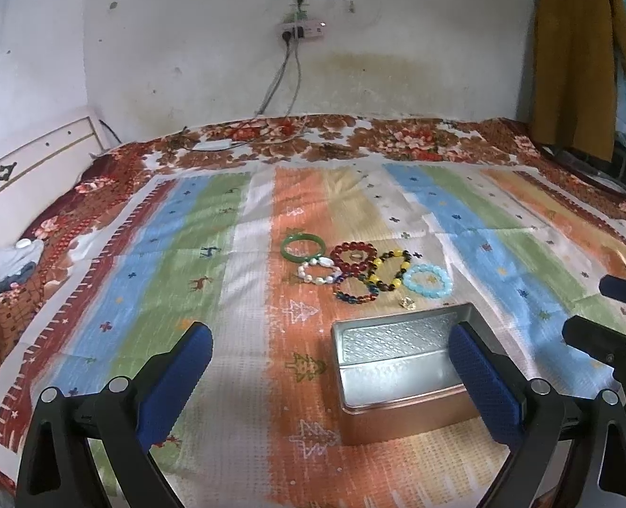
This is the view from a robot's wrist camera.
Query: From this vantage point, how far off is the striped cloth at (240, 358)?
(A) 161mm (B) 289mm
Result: (B) 289mm
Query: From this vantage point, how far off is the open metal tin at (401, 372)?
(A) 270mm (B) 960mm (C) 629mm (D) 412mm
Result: (A) 270mm
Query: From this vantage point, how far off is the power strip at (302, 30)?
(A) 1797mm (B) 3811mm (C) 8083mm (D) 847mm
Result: (D) 847mm
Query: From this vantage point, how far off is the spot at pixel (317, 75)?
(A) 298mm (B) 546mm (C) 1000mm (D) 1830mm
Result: (C) 1000mm
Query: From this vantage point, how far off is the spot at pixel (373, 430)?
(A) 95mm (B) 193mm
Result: (B) 193mm
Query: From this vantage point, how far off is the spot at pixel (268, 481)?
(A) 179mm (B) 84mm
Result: (A) 179mm
